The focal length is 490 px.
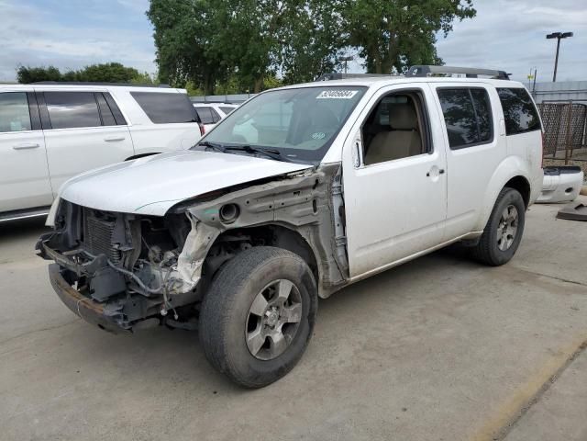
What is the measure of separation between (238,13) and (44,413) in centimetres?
3050

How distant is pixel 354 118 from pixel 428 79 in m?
1.13

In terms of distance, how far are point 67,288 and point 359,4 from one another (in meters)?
24.9

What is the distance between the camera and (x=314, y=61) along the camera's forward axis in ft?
95.0

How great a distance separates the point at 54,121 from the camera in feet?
21.2

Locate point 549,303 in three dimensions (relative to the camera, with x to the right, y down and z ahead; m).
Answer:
(2.19, 0.71, 4.23)

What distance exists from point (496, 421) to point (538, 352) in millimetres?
934

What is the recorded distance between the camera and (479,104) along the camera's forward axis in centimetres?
468

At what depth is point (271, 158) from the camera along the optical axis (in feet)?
11.3

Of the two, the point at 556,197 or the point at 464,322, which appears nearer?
the point at 464,322

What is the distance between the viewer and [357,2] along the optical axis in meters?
25.2

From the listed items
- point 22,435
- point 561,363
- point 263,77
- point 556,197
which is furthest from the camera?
point 263,77

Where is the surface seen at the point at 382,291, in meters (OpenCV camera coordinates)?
(0.82, 0.65, 4.55)

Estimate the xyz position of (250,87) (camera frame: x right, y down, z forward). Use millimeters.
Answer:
(-2993, -9301, 34719)

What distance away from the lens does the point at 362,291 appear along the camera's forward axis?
4.56 meters

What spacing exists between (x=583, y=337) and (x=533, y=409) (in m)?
1.14

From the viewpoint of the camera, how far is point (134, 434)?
2672 mm

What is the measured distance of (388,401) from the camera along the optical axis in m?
2.90

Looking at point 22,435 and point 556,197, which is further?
point 556,197

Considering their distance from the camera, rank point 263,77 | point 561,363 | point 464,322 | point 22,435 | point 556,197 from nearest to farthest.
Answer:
point 22,435 < point 561,363 < point 464,322 < point 556,197 < point 263,77

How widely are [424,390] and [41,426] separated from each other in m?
2.21

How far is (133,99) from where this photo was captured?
284 inches

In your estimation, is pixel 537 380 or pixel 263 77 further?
pixel 263 77
